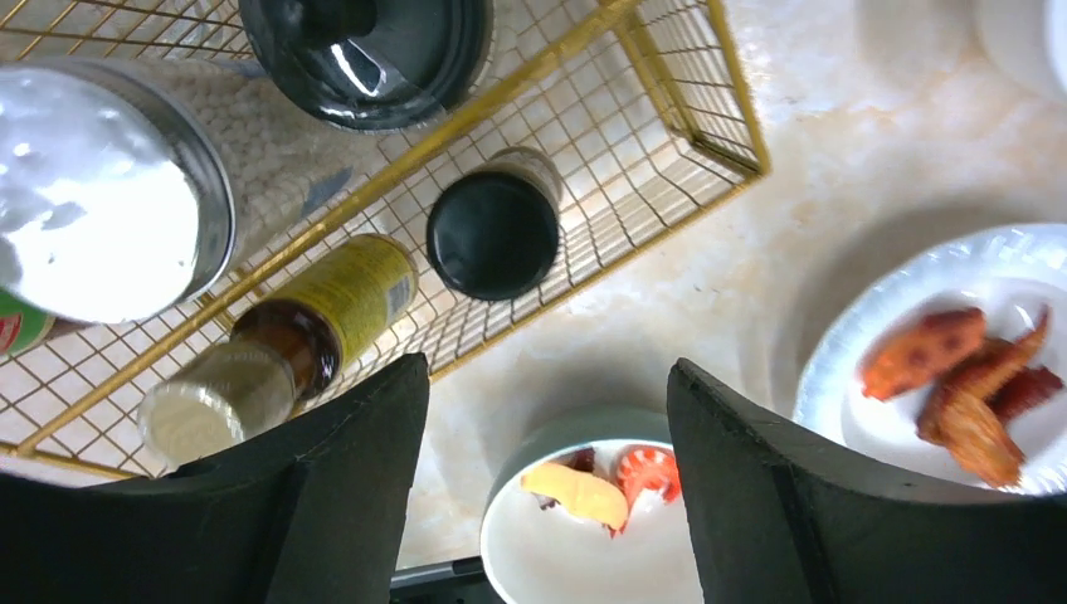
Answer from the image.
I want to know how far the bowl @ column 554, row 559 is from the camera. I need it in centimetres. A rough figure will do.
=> ~36 centimetres
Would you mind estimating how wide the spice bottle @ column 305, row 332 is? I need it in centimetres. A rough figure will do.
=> ~3 centimetres
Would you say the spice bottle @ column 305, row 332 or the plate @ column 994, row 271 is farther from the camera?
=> The plate
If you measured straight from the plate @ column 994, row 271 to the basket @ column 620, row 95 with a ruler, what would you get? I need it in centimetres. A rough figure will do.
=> ~22 centimetres
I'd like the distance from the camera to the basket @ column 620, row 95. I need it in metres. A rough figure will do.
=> ~0.28 metres
